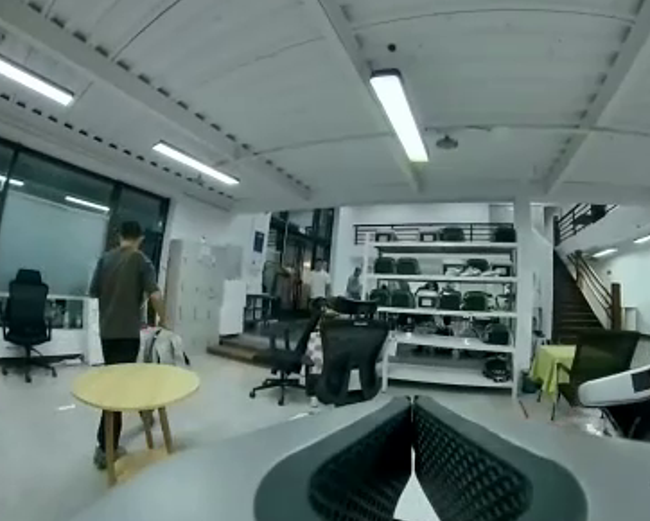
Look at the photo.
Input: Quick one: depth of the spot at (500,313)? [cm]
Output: Estimated at 276.8 cm.
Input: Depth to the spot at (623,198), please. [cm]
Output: 231.0 cm.
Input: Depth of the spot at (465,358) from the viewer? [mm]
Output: It's about 3625 mm away.
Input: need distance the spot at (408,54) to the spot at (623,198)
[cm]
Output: About 374.0 cm, straight-line.
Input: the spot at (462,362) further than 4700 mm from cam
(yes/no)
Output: no
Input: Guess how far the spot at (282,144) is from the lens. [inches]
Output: 130.8 in or so.
